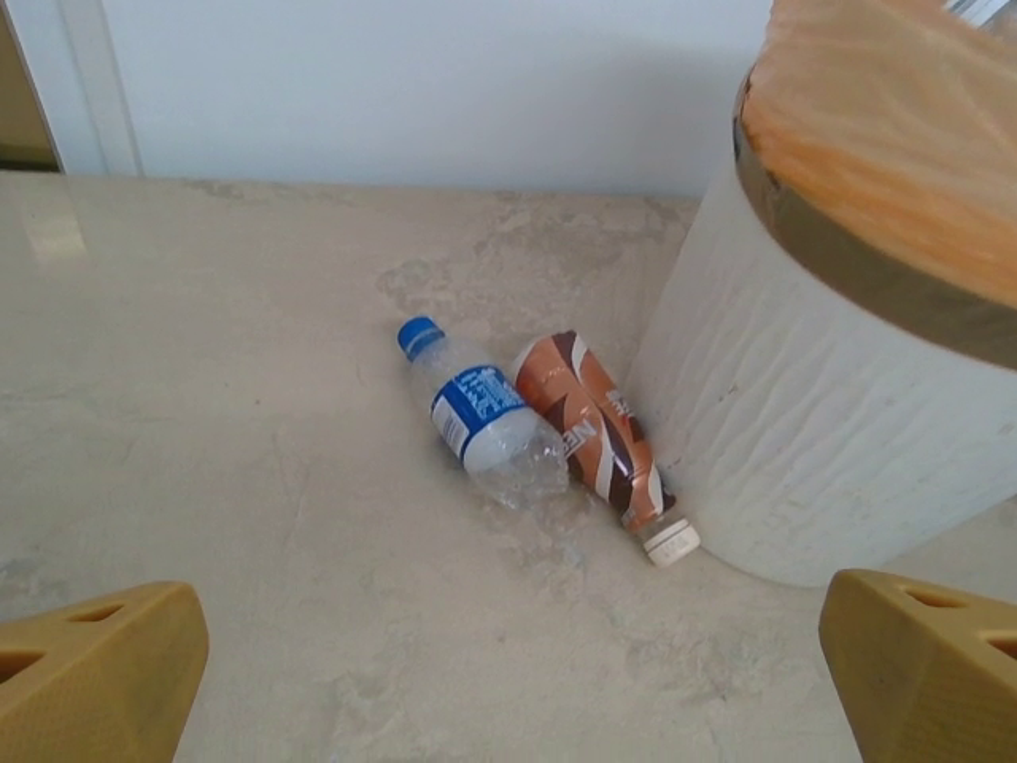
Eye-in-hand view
1. Reply with right or left: which side of the blue label is the white cap @ (672, 544) on in the image?
Right.
2. Which vertical direction in the frame gets the white cap @ (672, 544) over to the blue label?
Up.
3. If the robot picked up the white cap @ (672, 544), which horizontal direction would it need to carry it to reach the blue-capped bottle?
Left.
4. Is the blue-capped bottle narrow enough for a parallel gripper with a 0.1 m stroke?
Yes.
